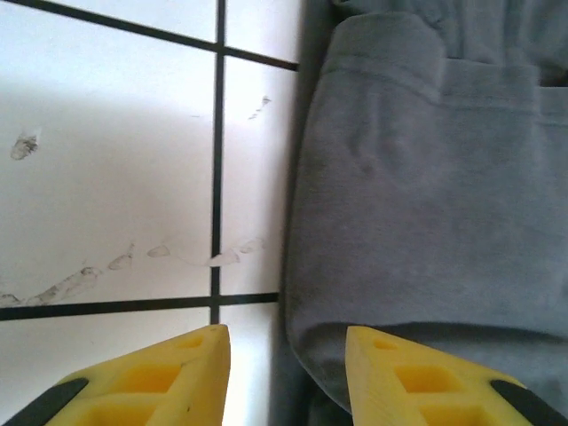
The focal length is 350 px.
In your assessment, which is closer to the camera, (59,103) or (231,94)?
(59,103)

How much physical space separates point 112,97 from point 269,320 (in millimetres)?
101

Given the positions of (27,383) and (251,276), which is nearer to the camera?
(27,383)

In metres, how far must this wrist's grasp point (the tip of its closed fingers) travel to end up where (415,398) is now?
0.041

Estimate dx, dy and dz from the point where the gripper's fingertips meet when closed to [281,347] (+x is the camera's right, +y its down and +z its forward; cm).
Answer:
(-0.2, 1.9, 4.8)

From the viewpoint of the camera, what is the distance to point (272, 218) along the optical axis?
0.145 metres

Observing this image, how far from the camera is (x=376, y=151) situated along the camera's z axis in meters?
0.149

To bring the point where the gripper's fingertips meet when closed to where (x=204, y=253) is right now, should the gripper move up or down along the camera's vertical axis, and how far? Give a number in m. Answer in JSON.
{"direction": "up", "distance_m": 0.020}

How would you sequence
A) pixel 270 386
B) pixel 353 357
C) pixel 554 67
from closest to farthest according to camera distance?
pixel 353 357, pixel 270 386, pixel 554 67

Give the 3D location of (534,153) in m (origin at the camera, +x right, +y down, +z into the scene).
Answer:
(0.135, -0.033, 0.185)

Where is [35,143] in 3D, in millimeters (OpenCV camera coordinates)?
(-79, -23, 111)

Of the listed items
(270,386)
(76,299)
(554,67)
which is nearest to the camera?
(76,299)

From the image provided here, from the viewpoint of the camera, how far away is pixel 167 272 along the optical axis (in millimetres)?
125

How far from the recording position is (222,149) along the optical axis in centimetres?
13.8

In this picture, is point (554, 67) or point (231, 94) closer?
point (231, 94)

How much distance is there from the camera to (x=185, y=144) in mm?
132

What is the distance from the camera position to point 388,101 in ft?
0.510

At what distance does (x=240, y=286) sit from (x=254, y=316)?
0.044ft

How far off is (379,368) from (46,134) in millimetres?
119

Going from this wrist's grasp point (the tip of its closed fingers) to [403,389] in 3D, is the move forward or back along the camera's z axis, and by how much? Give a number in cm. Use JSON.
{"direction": "back", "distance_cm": 3.2}

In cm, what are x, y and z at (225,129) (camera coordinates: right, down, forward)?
(-2.2, -3.4, 13.9)

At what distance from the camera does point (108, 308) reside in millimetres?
116

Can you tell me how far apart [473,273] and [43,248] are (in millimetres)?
172

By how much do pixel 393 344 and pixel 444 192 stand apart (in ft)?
0.349

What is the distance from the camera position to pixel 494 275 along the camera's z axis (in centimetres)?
16.6

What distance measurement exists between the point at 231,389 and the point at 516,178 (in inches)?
6.70

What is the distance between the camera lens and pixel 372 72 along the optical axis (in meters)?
0.154
